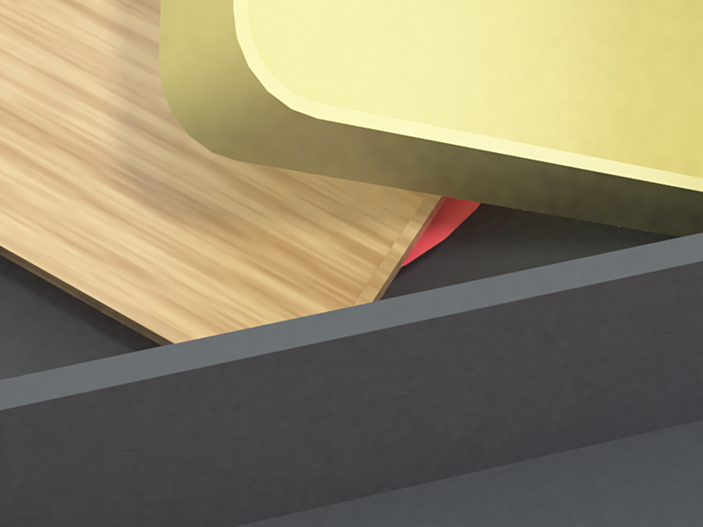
- point (158, 446) z distance from camera: 24.1 inches
- point (577, 513) z distance from camera: 28.4 inches
- point (605, 233) z distance from camera: 30.9 inches
- point (422, 85) z distance from camera: 28.0 inches
- point (645, 317) z distance from camera: 24.5 inches
